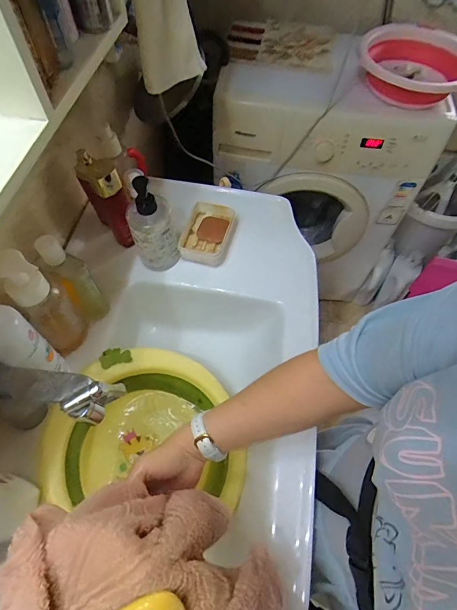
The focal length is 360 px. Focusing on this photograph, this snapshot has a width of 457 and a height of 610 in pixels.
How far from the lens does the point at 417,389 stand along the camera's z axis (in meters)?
0.28

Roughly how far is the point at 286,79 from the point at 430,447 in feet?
3.61

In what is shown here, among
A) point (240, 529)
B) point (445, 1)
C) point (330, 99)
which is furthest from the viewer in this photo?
point (445, 1)

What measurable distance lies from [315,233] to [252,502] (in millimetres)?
1110

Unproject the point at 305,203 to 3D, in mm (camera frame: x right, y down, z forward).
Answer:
(273, -359, 1286)

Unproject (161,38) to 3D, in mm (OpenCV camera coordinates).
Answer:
(-102, -406, 552)

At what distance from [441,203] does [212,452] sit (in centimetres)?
157.8

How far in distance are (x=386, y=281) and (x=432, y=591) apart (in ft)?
4.74

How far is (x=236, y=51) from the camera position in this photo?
3.369 feet

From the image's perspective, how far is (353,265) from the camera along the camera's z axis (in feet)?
4.91

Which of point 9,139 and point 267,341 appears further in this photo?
point 267,341

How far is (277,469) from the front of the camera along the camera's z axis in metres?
0.50

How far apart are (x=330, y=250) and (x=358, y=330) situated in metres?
0.96

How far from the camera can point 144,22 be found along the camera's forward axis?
538mm

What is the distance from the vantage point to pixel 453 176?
157.6 centimetres

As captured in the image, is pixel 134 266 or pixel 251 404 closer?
pixel 251 404

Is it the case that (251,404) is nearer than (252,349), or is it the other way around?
(251,404)

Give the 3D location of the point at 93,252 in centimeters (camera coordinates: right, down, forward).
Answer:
(-25.3, -9.9, 68.0)

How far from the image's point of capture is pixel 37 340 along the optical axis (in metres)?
0.46

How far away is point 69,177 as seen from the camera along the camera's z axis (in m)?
0.62

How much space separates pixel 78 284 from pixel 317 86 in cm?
88.6

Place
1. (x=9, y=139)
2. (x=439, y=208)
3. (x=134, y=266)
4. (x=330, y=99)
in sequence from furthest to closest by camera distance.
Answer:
(x=439, y=208)
(x=330, y=99)
(x=134, y=266)
(x=9, y=139)

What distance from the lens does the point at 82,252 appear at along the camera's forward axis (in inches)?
26.35
